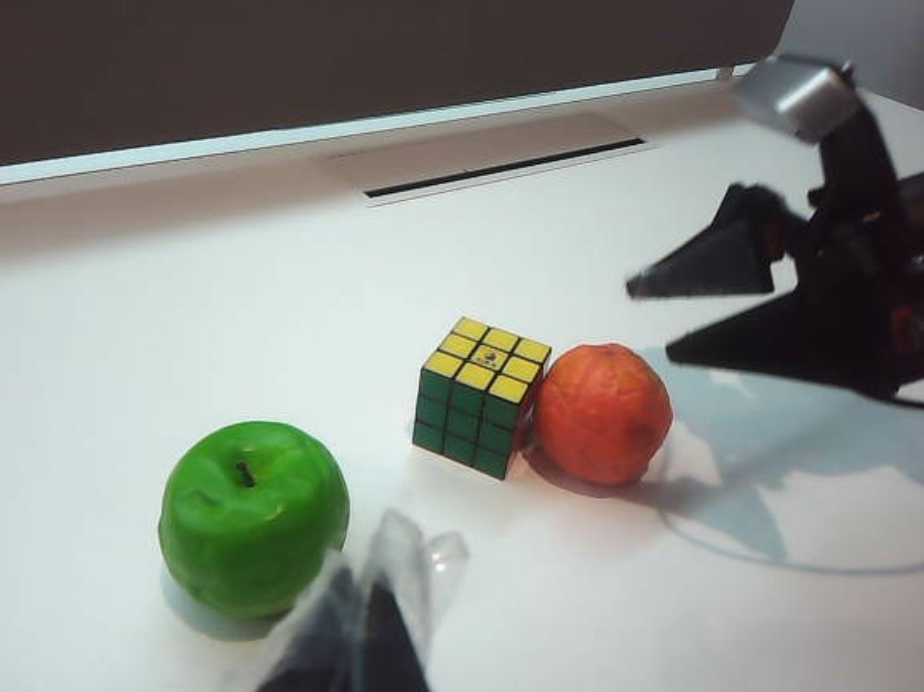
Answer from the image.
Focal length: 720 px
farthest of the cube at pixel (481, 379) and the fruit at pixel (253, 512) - The cube
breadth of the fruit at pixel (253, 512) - 2.9 inches
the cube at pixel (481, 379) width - 2.4 inches
